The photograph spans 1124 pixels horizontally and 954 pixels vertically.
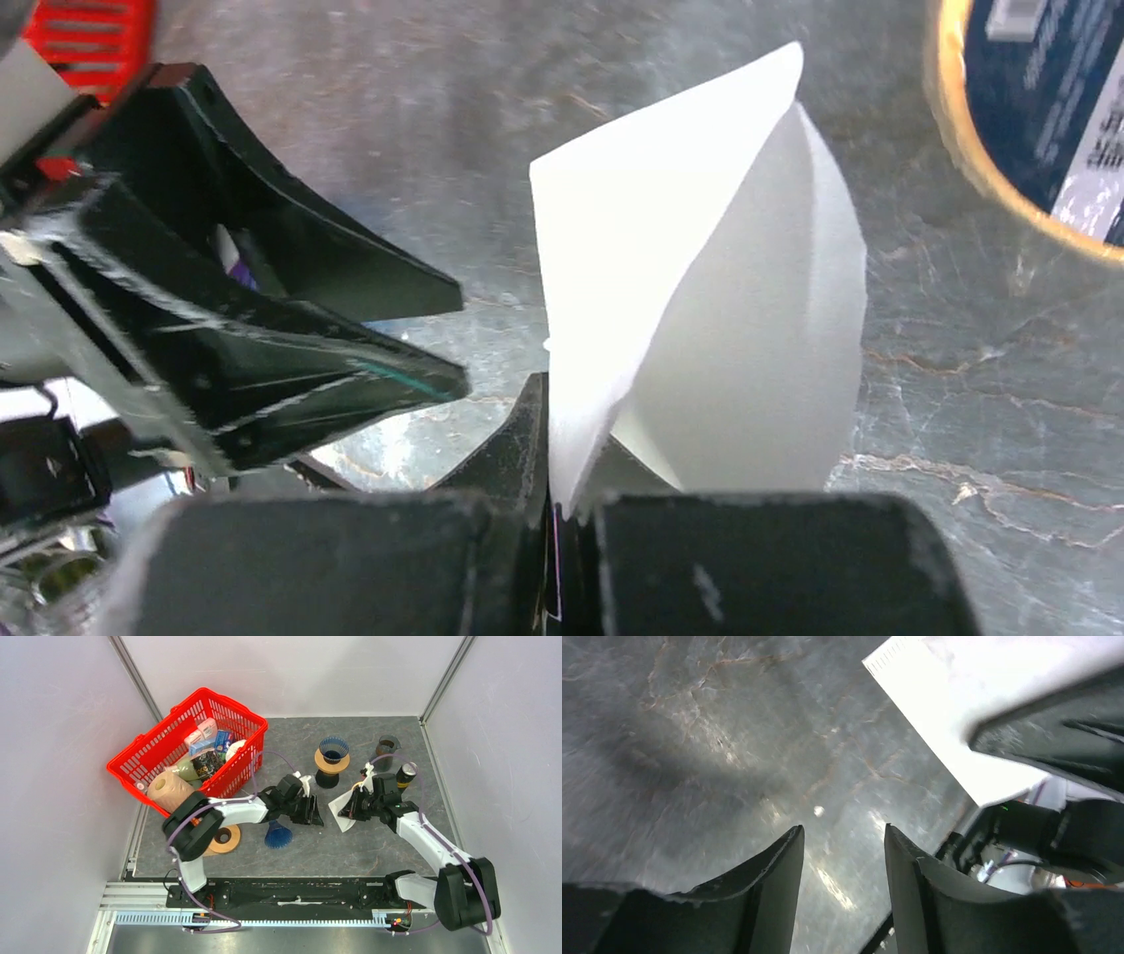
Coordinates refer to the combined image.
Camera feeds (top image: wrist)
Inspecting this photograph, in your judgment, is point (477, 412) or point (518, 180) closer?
point (518, 180)

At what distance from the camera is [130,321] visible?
13.8cm

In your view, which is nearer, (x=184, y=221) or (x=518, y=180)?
(x=184, y=221)

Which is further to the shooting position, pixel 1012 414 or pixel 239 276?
pixel 239 276

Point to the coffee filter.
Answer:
(703,318)

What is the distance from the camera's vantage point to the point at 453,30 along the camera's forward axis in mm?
244

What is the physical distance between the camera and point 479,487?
79 millimetres

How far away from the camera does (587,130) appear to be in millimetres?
220

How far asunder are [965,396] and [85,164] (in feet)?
0.815

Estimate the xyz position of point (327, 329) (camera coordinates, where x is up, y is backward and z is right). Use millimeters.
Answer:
(-3, -167, -68)

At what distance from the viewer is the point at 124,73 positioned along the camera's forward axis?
0.386m

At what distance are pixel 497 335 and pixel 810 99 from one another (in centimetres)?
16.3

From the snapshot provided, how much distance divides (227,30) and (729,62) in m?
0.309

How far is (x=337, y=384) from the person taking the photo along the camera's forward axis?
0.182 m

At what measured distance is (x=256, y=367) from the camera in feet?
0.555

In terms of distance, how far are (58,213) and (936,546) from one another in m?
0.158

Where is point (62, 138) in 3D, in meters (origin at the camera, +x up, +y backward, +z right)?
(0.046, -0.145, -0.127)

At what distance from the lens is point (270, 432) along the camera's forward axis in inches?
7.31
